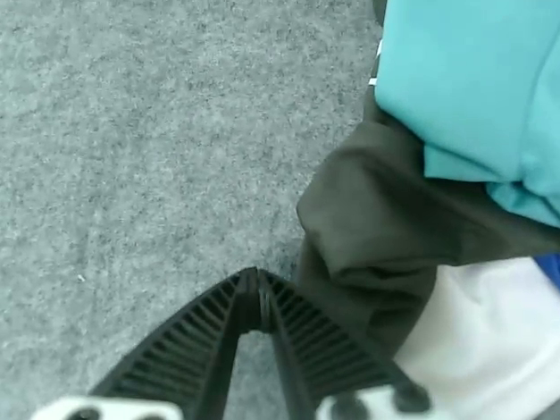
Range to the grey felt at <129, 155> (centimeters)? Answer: Its depth is about 18.7 cm.
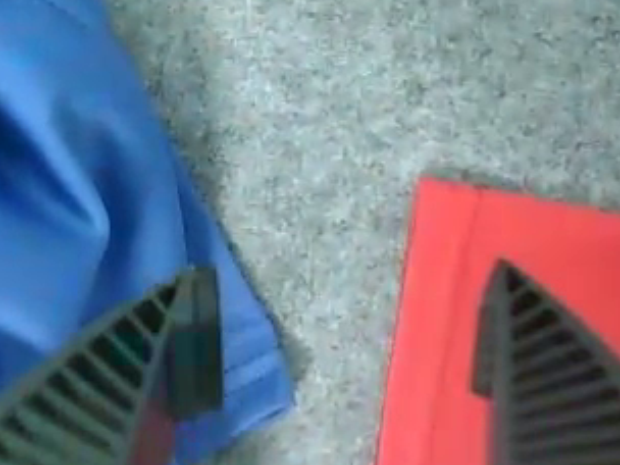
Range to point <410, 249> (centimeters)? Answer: Its depth is about 26.0 cm.
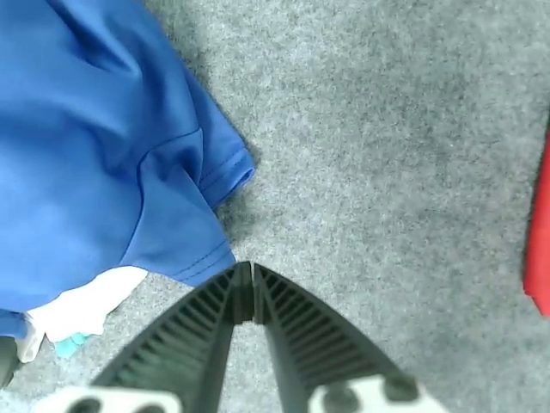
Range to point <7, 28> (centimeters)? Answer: Its depth is about 14.5 cm.
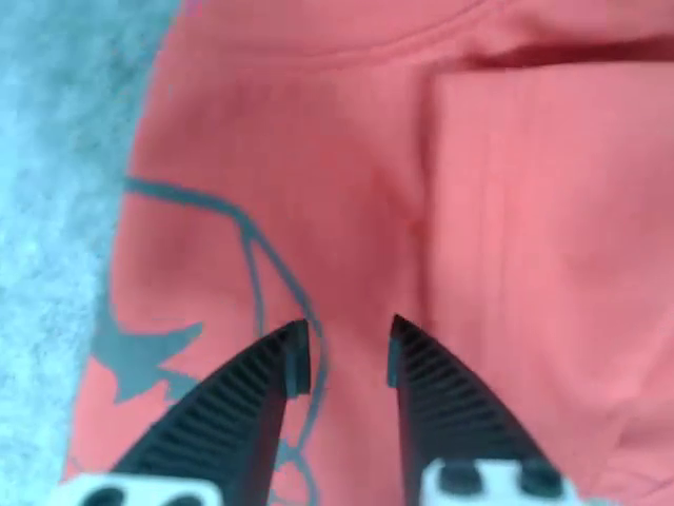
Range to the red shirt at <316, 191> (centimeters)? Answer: Its depth is about 12.5 cm.
